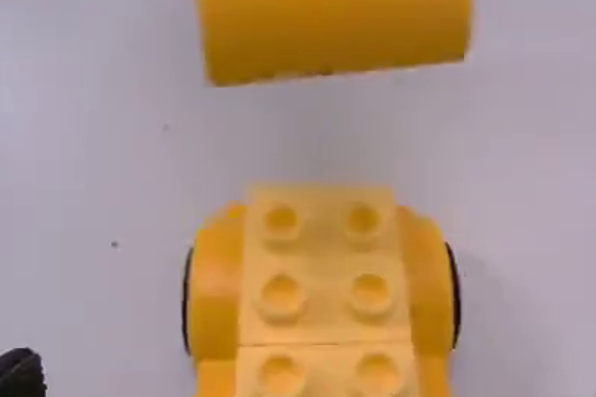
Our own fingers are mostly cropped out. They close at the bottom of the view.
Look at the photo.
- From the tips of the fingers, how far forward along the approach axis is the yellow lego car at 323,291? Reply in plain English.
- The yellow lego car at 323,291 is 0.020 m ahead.
